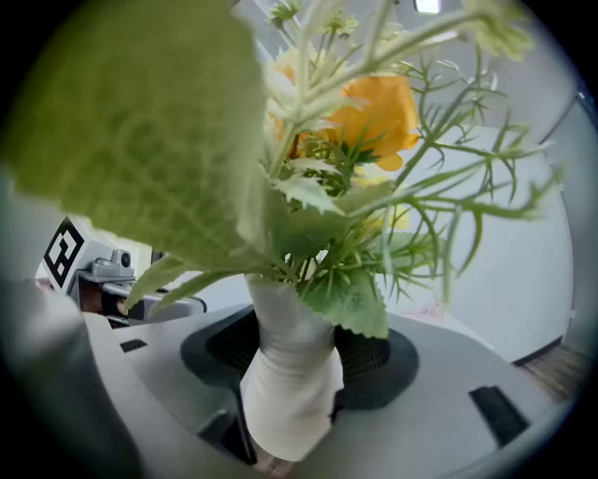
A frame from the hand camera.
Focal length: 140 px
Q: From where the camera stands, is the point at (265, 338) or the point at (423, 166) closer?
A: the point at (265, 338)
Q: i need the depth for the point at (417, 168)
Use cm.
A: about 95.6 cm
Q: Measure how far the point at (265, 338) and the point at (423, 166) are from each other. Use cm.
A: about 157.5 cm
